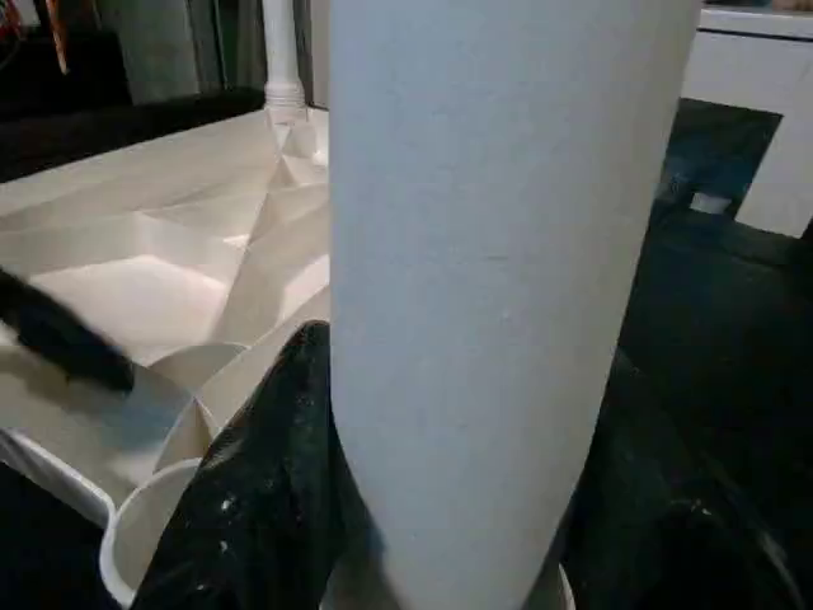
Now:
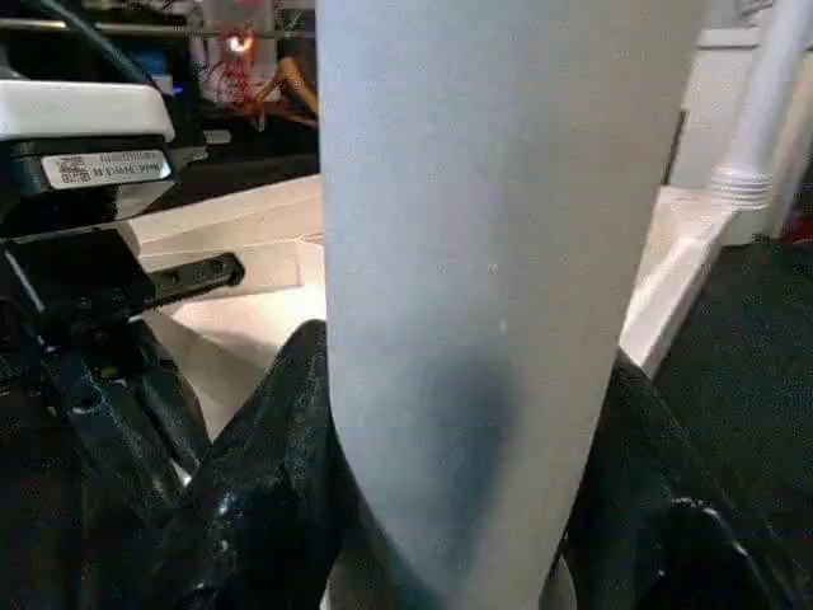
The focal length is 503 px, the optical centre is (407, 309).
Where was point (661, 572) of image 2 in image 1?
on the gripper
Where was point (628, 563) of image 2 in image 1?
on the gripper
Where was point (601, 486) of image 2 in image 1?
on the gripper
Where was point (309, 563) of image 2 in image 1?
on the gripper
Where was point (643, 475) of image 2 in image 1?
on the gripper
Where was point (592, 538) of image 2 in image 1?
on the gripper
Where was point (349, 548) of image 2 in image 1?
on the gripper
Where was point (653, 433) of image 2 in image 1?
on the gripper
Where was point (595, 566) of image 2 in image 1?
on the gripper
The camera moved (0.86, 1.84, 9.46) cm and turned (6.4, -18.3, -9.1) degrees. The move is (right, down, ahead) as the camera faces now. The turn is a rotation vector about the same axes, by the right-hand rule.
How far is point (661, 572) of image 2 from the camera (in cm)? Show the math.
Same point in image 1: it moves with the camera, so can't triangulate
Depth: about 6.4 cm
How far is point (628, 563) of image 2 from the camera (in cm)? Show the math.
Same point in image 1: it moves with the camera, so can't triangulate
Depth: about 6.9 cm
